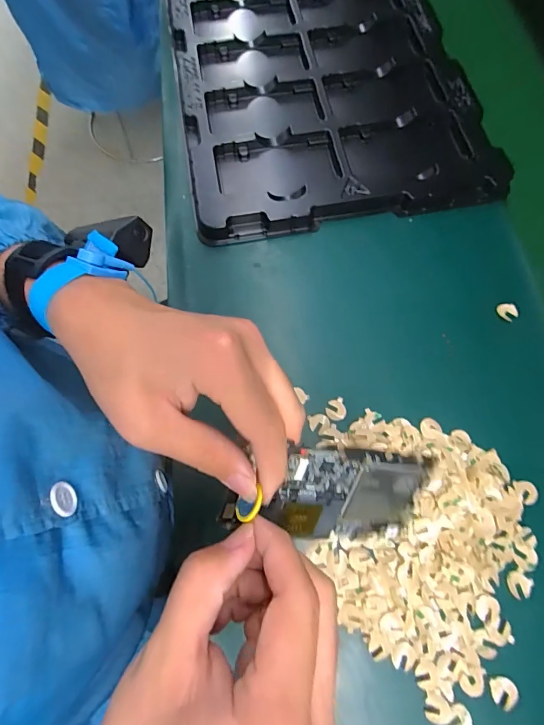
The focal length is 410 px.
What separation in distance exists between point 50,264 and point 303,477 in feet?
0.652

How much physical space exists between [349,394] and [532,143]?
29.09 inches

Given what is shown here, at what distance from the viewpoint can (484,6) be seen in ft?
1.885

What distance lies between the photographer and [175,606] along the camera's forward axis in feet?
0.616

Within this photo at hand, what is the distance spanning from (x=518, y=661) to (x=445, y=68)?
1.884 ft

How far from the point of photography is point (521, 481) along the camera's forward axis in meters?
0.354

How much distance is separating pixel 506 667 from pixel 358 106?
537mm

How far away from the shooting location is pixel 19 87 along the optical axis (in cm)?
139.1

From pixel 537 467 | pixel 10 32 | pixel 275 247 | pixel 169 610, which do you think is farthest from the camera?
pixel 10 32

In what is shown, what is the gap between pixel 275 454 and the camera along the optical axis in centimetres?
20.6

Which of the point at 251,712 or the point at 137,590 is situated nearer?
the point at 251,712

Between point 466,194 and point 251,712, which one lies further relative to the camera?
point 466,194

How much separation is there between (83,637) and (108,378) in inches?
6.62

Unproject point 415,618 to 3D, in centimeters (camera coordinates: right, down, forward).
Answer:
(10.5, 18.6, 32.5)

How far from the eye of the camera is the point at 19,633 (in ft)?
0.672

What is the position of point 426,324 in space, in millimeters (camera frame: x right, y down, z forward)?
(148, -38, 398)

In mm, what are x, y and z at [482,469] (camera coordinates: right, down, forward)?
(170, 84, 348)

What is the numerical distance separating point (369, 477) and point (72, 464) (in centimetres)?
18.1

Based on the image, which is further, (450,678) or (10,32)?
(10,32)

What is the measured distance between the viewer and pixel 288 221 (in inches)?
15.93

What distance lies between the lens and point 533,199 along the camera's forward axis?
2.804 ft

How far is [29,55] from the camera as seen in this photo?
1342 millimetres

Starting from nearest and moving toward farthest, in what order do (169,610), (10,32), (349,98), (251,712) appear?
1. (251,712)
2. (169,610)
3. (349,98)
4. (10,32)
